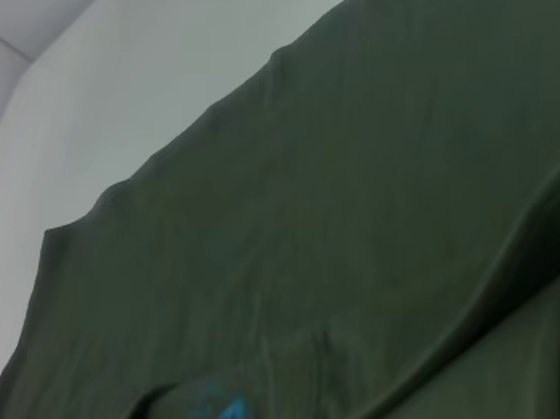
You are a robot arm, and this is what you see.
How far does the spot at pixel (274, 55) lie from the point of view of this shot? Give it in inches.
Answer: 24.7in
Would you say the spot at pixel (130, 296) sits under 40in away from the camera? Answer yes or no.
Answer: yes
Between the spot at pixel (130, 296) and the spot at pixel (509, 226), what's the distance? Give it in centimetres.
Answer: 31.4cm
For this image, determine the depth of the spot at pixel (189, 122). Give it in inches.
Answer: 27.2in
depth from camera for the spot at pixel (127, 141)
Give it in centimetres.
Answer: 78.2cm
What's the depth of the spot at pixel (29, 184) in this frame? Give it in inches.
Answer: 37.8in
